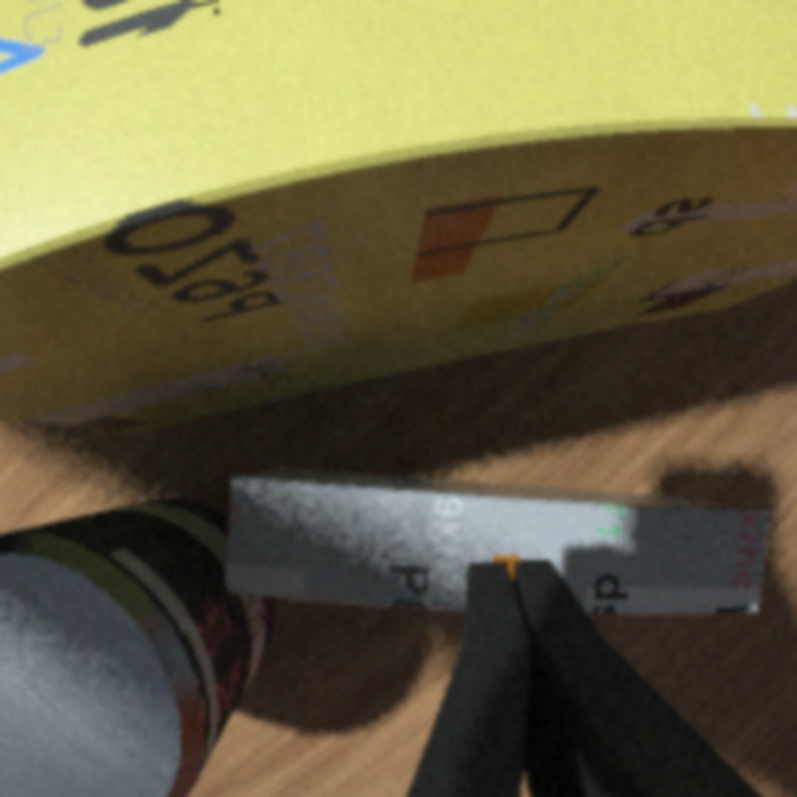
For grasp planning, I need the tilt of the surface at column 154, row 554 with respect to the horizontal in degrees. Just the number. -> 90
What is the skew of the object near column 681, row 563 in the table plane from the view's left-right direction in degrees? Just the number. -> 5
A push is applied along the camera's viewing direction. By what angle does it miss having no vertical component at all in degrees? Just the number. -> 85
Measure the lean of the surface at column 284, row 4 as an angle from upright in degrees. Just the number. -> 90
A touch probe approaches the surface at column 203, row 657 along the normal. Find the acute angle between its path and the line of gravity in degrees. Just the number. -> 89
